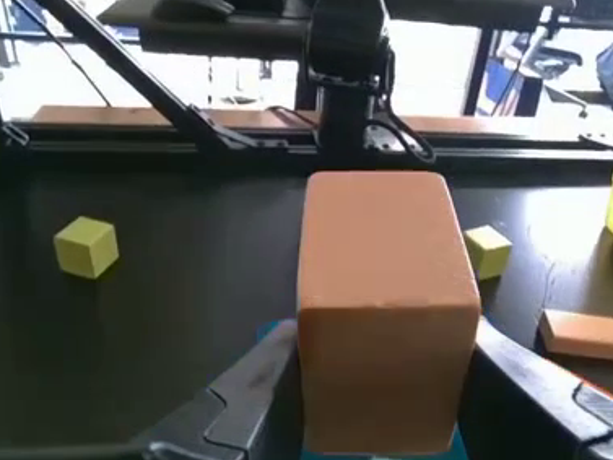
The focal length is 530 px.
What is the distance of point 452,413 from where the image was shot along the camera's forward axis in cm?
9.5

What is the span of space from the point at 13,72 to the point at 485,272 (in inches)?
128.73

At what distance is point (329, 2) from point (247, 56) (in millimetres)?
419

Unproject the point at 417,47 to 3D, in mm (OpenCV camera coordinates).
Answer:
(627, -1025, 2990)

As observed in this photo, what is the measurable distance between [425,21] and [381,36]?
18.01 inches

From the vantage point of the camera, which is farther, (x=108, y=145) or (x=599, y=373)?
(x=108, y=145)

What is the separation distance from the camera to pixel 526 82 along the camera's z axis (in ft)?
8.26

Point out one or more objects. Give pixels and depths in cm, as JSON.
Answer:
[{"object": "tan block", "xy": [387, 306], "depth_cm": 8.3}]

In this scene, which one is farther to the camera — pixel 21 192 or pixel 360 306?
pixel 21 192

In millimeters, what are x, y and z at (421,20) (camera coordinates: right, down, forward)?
(195, -352, 892)

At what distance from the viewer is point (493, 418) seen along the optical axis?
0.08 meters

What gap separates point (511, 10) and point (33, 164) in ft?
2.51

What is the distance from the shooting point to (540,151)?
0.62m

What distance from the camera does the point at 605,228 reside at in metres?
0.50

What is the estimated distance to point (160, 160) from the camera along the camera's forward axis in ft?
1.77

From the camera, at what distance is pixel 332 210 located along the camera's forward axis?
0.344 feet

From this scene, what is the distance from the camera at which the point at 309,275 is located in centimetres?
9.0

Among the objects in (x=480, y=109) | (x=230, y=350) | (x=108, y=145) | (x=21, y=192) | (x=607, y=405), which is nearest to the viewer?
(x=607, y=405)
